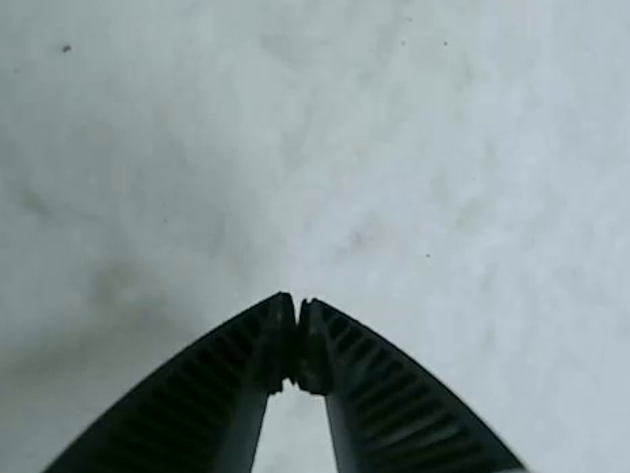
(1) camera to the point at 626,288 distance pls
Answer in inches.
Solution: 8 in
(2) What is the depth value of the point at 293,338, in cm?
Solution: 13 cm
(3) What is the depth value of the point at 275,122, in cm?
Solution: 17 cm
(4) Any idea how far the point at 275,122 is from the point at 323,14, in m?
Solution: 0.03 m
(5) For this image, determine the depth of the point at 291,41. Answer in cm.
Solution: 17 cm
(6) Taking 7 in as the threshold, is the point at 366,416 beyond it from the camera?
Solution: No
